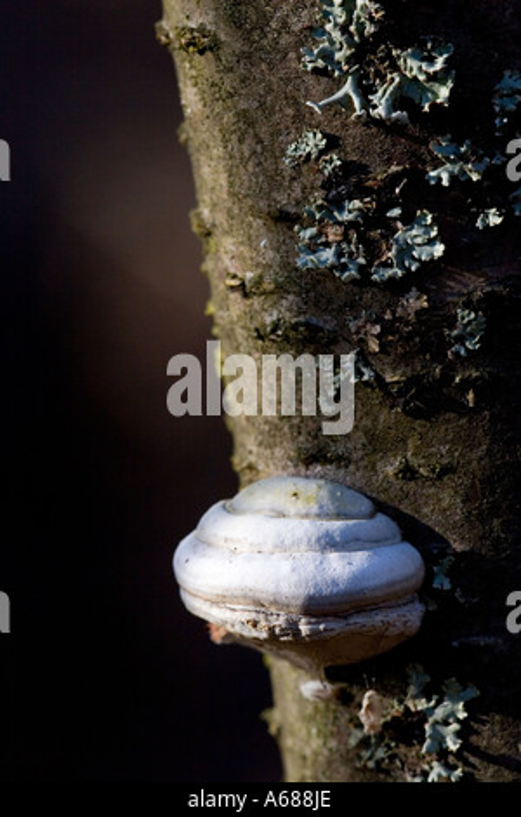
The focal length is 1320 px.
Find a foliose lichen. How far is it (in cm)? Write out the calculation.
Location: (349, 247)
Endpoints: (299, 237), (443, 247)
Size in pixels = √((443 − 299)² + (247 − 237)²) = 144 px
Actual size ≈ 5.8 cm
Depth = focal length × actual size / size in pixels = 1320 × 5.8 / 144 = 53.2 cm
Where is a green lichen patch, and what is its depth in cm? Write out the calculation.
Location: (410, 249)
Endpoints: (379, 282), (435, 223)
Size in pixels = √((435 − 379)² + (282 − 223)²) = 81 px
Actual size ≈ 3.2 cm
Depth = focal length × actual size / size in pixels = 1320 × 3.2 / 81 = 52.1 cm
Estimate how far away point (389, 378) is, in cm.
54.3
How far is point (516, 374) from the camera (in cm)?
54.0
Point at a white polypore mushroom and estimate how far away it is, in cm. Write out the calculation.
Location: (303, 574)
Endpoints: (178, 548), (421, 604)
Size in pixels = √((421 − 178)² + (604 − 548)²) = 249 px
Actual size ≈ 10.0 cm
Depth = focal length × actual size / size in pixels = 1320 × 10.0 / 249 = 53.0 cm
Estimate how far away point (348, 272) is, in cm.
53.2
